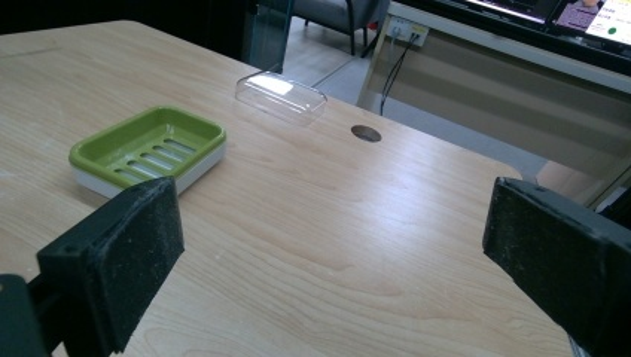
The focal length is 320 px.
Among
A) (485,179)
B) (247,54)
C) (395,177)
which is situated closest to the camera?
(395,177)

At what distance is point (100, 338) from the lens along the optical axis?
0.181ft

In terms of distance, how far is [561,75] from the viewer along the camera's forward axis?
1215mm

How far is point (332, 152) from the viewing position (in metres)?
0.431

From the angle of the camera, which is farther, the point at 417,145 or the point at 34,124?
the point at 417,145

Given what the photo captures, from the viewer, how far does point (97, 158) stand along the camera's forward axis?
295mm

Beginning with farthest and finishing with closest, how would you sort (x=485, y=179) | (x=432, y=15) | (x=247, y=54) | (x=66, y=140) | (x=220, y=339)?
1. (x=247, y=54)
2. (x=432, y=15)
3. (x=485, y=179)
4. (x=66, y=140)
5. (x=220, y=339)

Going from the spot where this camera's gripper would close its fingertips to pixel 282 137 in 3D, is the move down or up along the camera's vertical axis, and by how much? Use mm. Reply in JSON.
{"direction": "up", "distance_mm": 61}

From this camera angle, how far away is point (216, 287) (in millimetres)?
242

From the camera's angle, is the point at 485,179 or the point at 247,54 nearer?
the point at 485,179

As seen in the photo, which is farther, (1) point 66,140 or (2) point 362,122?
(2) point 362,122

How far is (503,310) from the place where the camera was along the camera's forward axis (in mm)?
287

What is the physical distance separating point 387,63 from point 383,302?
1.336 metres

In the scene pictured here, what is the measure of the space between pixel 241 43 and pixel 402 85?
0.756 m

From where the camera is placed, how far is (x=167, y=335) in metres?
0.207

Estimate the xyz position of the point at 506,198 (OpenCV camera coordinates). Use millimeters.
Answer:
(48, 5, 81)

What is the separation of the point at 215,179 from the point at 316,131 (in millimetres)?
179

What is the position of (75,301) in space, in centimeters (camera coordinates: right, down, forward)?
(-4.0, 2.0, 5.3)

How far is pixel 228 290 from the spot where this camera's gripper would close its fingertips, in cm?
16.9

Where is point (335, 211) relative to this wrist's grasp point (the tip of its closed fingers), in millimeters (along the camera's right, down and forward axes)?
(13, 29, 228)

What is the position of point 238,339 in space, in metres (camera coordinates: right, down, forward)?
(-0.051, 0.108, 0.215)

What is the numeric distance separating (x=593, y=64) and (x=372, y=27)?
7.404ft

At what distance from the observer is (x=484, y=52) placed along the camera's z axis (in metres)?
1.269

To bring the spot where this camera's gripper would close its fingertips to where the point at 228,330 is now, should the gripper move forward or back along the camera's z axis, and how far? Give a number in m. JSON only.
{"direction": "forward", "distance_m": 0.106}

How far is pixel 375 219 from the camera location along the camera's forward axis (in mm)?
345

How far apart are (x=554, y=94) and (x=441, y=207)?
1.222m

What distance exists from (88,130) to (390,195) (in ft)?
1.145
